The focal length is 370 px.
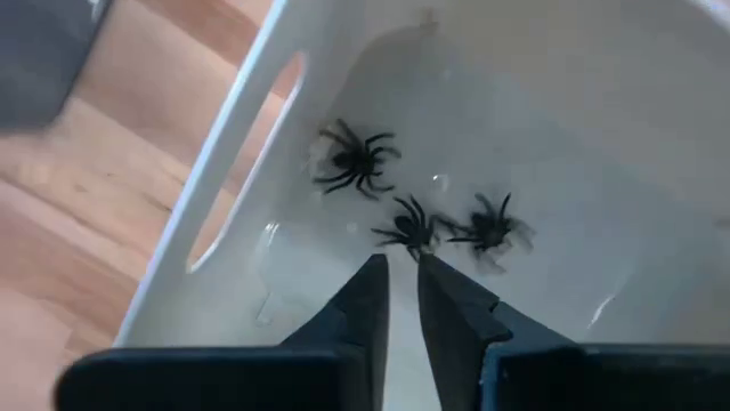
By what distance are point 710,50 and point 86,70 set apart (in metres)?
0.234

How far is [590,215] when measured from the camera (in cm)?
15.3

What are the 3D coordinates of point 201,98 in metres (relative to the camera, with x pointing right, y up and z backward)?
(-0.065, 0.041, -0.142)

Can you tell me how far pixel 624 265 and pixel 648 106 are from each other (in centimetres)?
6.7

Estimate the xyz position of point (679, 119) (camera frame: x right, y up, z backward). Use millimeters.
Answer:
(121, 34, -143)

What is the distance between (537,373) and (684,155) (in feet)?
0.500

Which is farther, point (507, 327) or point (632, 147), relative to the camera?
point (632, 147)

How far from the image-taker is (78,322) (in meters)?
0.165

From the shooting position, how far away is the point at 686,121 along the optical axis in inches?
5.64

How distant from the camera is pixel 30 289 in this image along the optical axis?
161 millimetres

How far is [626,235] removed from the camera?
15.6 cm

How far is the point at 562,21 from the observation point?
0.435ft

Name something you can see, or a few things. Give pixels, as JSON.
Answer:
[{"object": "white bin", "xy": [228, 170]}]

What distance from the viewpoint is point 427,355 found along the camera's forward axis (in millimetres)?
171

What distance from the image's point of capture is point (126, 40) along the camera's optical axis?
136 millimetres

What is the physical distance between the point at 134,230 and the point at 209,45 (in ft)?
0.271

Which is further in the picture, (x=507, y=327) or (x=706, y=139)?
(x=706, y=139)

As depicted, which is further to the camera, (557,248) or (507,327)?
(557,248)
